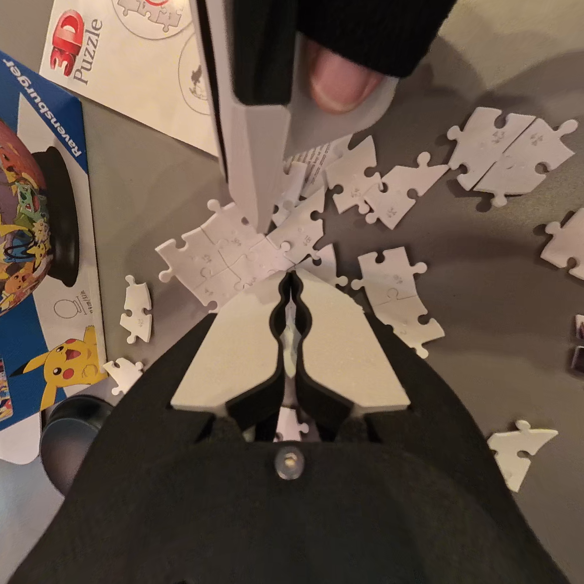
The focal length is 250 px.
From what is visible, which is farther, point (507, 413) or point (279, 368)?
point (507, 413)

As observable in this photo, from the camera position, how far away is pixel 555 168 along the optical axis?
115mm

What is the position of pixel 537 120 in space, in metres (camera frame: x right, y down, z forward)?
(0.113, -0.079, 0.113)

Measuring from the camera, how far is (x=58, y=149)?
5.83 inches

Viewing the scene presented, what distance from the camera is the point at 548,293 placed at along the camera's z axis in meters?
0.122

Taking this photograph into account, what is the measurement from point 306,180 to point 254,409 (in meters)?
0.120

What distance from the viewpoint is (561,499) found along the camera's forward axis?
13.1 centimetres

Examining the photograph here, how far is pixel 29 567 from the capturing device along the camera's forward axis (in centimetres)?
4.0

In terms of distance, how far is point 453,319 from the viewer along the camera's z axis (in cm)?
13.2

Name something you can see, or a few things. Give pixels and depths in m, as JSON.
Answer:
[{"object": "puzzle box", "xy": [47, 221], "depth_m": 0.143}, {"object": "grey table", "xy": [474, 284], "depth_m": 0.128}]

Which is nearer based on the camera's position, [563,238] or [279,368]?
[279,368]

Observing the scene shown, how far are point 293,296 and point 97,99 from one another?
180mm

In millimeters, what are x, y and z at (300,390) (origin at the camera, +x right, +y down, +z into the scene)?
(2, 30, 74)

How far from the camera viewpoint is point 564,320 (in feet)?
0.399

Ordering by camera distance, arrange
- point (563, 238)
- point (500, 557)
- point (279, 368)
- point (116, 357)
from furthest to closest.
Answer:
point (116, 357)
point (563, 238)
point (279, 368)
point (500, 557)

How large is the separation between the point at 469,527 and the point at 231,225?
128mm

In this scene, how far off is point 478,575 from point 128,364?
20.2cm

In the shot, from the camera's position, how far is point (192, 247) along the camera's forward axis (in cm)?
12.3
